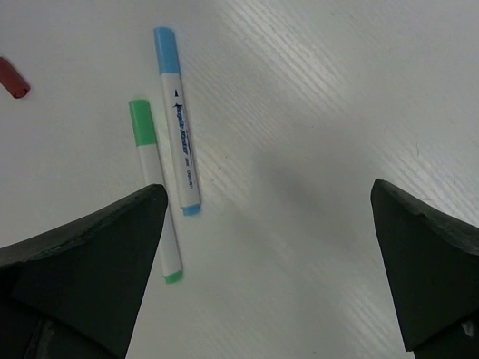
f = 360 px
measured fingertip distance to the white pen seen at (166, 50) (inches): 5.1
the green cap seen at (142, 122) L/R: left
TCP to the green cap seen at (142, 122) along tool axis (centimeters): 8.0
